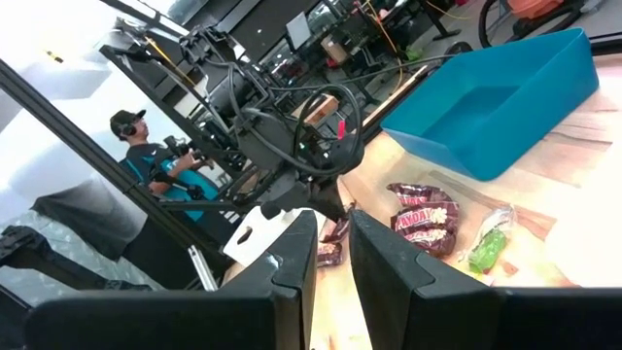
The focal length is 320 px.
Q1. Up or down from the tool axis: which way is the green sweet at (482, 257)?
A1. down

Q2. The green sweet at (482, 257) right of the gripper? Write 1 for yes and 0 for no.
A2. 1

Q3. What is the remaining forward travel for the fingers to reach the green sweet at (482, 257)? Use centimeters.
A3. 14.6 cm

